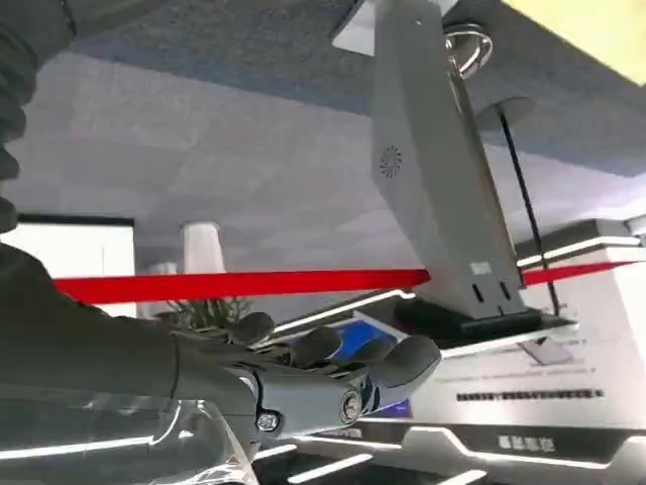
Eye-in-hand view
**Question:** How far is the point at (588, 108) from where the picture was taken? Round it.
**Answer:** ~7 ft

**Question:** Between the point at (642, 27) and the point at (594, 449), which is further from where the shot was taken?
**Answer:** The point at (594, 449)

**Question:** depth from camera for the point at (582, 233)
Round it.
**Answer:** ~16 ft

**Question:** Tell me how far into the scene the point at (510, 59) sits, measured from the camera. Round it.
**Answer:** ~6 ft

**Question:** The point at (201, 258) is how far from the camera? Round it.
**Answer:** ~10 ft

